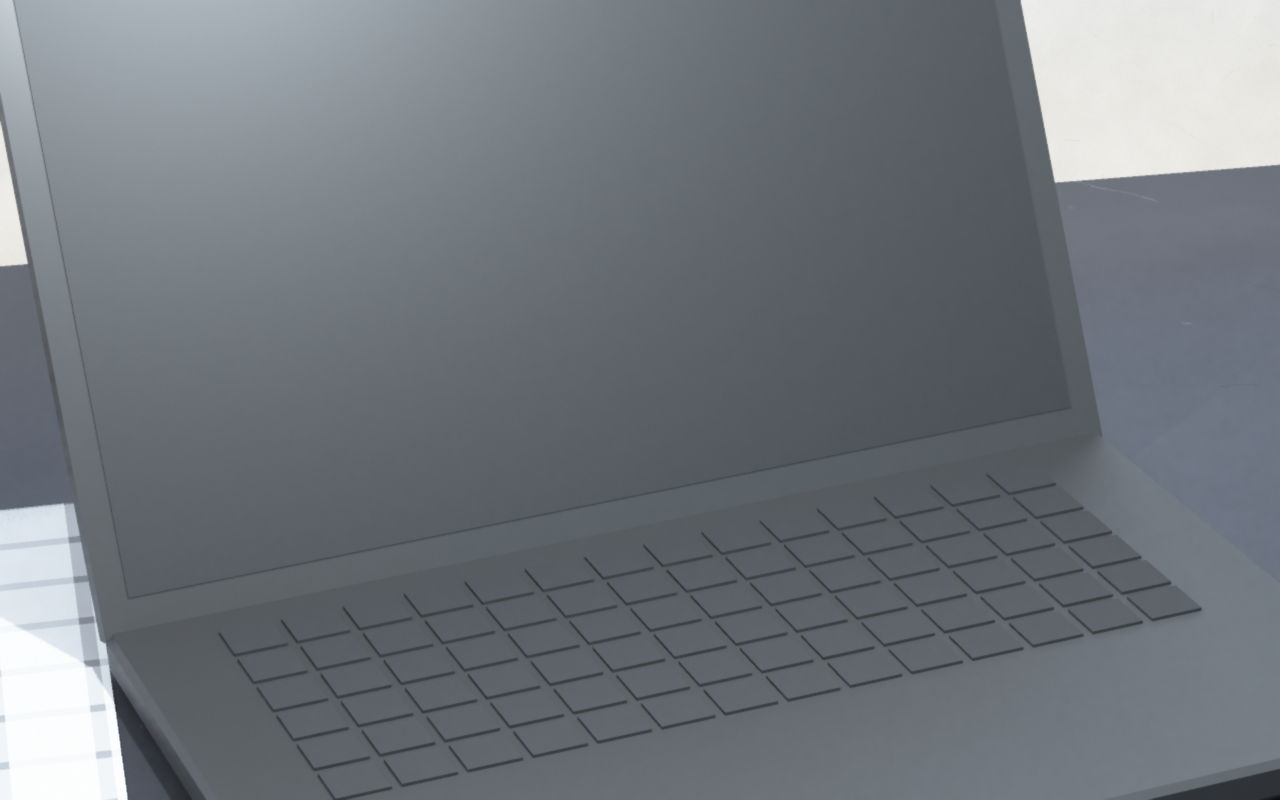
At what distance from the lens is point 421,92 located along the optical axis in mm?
1353

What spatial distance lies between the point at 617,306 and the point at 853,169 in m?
0.09

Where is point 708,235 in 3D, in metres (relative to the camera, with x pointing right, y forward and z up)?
(0.021, 1.380, 0.050)

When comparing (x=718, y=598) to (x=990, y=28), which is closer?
(x=718, y=598)

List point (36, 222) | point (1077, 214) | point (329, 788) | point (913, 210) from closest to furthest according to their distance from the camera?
point (329, 788)
point (36, 222)
point (913, 210)
point (1077, 214)

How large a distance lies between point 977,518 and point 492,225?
0.562 ft

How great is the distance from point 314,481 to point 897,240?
0.20 m

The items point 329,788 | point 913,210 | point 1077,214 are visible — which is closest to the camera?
point 329,788

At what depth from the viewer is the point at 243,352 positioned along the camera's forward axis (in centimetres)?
133.3

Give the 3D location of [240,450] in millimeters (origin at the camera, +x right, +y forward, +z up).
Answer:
(-118, 1331, -15)

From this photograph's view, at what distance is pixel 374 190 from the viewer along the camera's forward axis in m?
1.35

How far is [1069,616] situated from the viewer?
1.30m

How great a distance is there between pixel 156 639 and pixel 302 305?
0.358 ft

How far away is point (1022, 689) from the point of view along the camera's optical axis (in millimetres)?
1263

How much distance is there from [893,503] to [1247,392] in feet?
0.53

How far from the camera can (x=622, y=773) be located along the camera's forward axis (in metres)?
1.23

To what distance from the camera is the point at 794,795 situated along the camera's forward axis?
121.2cm

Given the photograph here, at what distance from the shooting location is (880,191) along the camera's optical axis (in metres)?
1.40

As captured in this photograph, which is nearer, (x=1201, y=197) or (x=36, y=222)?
(x=36, y=222)

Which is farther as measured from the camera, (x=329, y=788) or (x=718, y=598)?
(x=718, y=598)

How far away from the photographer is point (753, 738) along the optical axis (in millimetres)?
1242

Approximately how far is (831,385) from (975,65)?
0.11 meters

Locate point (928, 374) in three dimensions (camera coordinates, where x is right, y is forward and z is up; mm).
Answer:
(90, 1401, 8)
